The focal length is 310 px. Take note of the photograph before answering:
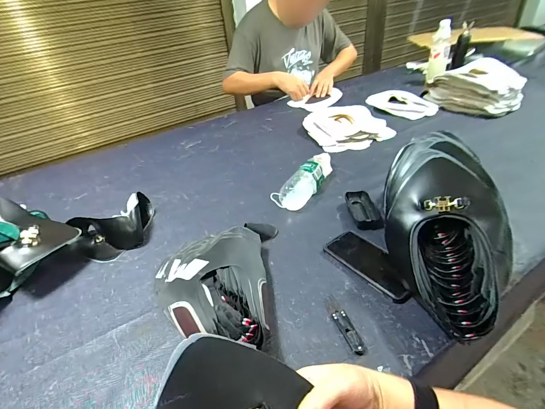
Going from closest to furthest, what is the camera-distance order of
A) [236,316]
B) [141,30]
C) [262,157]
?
[236,316], [262,157], [141,30]

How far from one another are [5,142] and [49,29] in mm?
698

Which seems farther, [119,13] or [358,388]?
[119,13]

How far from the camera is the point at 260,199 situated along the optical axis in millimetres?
744

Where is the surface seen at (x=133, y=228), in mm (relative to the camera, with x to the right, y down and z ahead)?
(-279, 49, 617)

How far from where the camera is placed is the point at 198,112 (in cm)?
215.7

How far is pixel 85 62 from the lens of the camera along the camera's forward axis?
187.7 cm

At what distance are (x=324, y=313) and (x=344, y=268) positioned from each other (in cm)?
10.0

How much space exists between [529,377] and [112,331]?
1.259m

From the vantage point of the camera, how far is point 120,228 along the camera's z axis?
2.005ft

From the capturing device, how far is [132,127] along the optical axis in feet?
6.639

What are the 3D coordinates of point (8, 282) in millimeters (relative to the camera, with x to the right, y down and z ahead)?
(-466, 139, 545)

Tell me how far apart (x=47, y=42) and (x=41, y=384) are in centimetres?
202.7

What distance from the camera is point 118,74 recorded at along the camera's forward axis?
197.3cm

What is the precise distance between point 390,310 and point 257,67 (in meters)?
1.178

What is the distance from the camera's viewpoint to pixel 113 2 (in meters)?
1.793

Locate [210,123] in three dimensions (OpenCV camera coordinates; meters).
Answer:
(-0.230, -0.302, 1.143)

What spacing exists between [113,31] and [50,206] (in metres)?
1.583

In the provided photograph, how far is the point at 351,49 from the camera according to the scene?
1.420 metres

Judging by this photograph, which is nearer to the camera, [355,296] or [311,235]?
[355,296]

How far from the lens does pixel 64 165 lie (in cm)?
94.8

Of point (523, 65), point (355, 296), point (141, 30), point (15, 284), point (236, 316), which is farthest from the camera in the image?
point (141, 30)

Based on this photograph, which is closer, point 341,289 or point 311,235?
point 341,289
